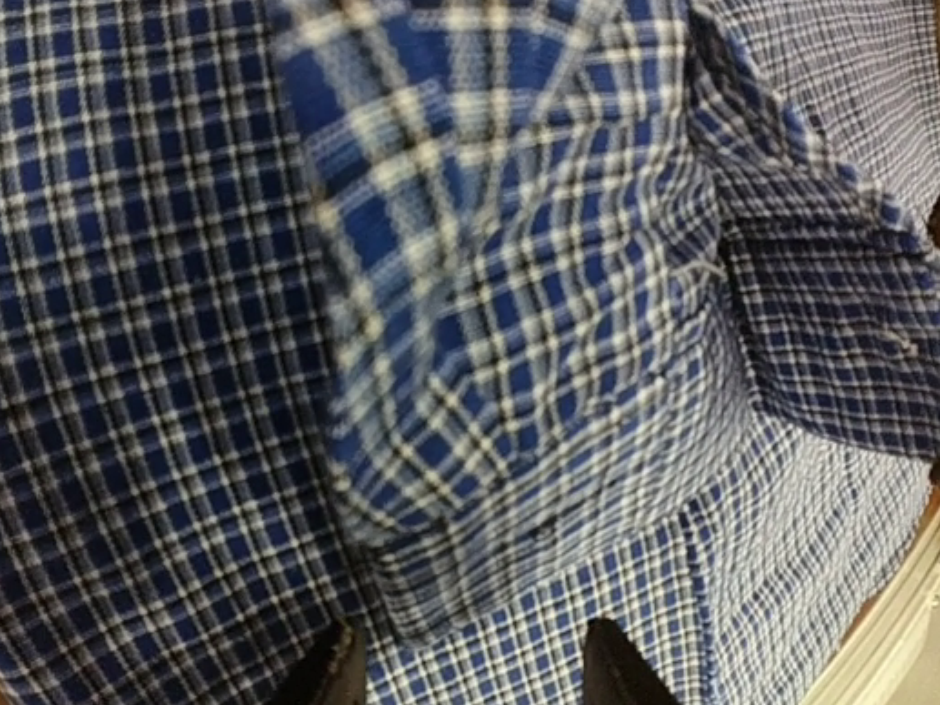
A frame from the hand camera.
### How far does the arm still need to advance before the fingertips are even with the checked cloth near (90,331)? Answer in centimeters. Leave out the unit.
0.6

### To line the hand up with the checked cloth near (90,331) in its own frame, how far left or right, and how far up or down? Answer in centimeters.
5.6 left / 5.5 up

